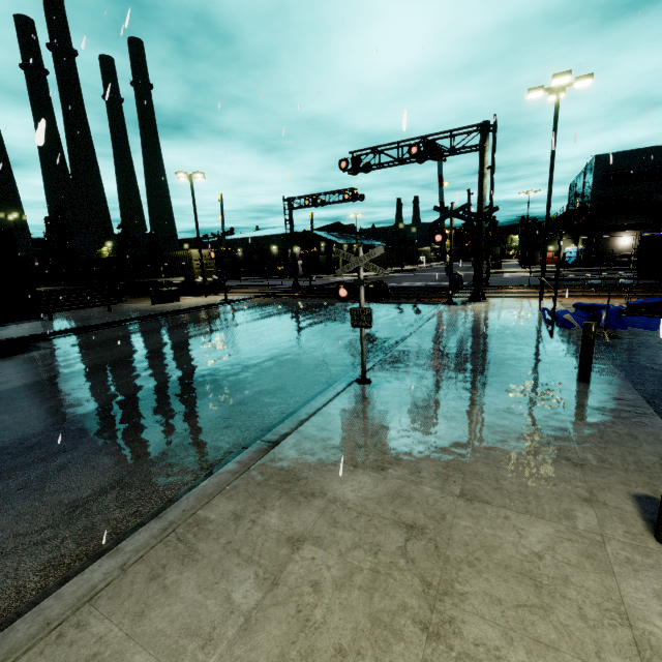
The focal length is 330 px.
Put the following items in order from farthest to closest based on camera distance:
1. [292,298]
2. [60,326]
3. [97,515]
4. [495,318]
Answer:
[292,298] → [60,326] → [495,318] → [97,515]

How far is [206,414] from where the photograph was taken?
6.60 m

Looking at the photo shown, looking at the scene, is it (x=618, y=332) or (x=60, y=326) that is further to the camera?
(x=60, y=326)

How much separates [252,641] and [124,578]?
1.35 m

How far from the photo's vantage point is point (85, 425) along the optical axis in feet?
20.9

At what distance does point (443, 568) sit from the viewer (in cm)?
282

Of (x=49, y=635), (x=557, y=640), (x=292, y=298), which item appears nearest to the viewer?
(x=557, y=640)

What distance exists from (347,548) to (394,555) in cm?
43

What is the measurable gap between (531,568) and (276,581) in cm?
214

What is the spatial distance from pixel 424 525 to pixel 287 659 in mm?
1632

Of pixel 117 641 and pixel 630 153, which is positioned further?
pixel 630 153

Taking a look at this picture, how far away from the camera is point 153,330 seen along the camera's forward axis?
52.2 ft

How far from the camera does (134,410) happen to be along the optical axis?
22.9 feet

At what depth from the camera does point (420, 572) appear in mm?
2795

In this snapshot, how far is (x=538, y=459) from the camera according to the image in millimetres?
4211

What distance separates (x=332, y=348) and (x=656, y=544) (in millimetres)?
8718

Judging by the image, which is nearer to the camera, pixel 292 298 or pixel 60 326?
pixel 60 326

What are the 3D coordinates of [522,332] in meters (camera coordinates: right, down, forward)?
(6.24, 0.05, 10.77)

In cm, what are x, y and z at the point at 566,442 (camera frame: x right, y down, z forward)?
(324, 153, 456)

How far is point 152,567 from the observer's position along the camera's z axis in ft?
9.75

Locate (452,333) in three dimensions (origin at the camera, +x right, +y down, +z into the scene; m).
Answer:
(4.08, 0.09, 11.11)

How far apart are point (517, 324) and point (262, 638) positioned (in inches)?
485

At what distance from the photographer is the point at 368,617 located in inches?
97.2
